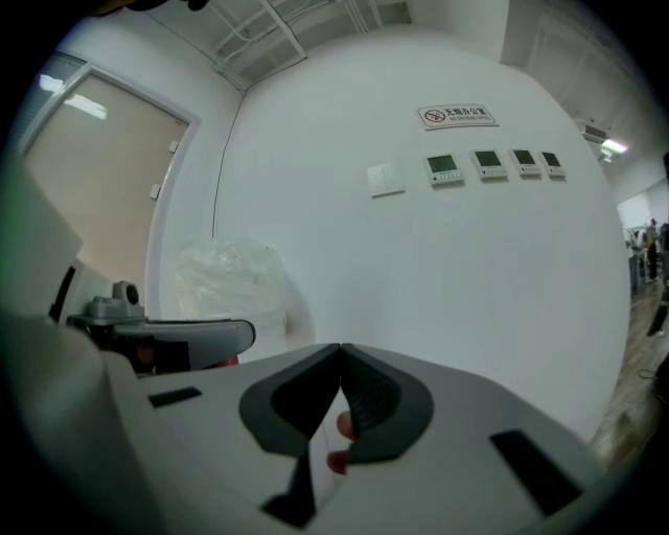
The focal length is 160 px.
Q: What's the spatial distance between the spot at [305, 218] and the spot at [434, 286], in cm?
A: 38.7
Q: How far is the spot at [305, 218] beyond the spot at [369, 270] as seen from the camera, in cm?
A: 8.2
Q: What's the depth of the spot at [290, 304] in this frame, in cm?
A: 45.2
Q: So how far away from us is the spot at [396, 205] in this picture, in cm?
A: 35.8
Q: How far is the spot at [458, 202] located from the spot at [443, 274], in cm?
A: 17.5
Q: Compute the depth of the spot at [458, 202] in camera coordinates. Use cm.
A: 30.1
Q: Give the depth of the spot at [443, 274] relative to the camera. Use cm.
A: 30.8
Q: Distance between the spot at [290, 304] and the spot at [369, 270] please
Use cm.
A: 25.5
